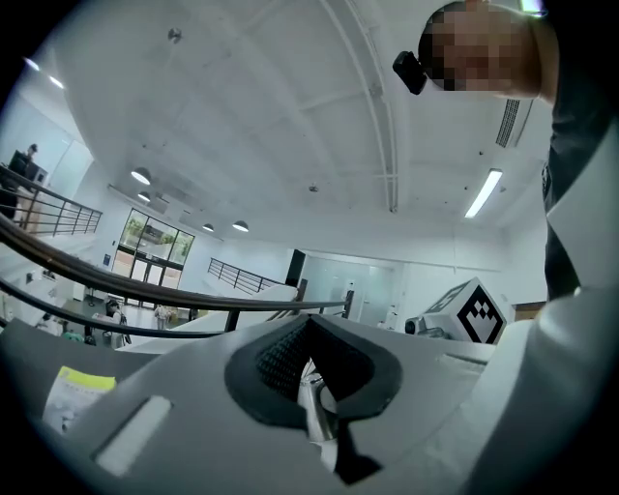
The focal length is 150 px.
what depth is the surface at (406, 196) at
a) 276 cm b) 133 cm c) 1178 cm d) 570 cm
a)
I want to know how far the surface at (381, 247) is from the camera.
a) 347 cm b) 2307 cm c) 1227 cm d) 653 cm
a)
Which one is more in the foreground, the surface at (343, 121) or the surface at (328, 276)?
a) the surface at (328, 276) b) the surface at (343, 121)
b)
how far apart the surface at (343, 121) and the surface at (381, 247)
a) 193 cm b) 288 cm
b)
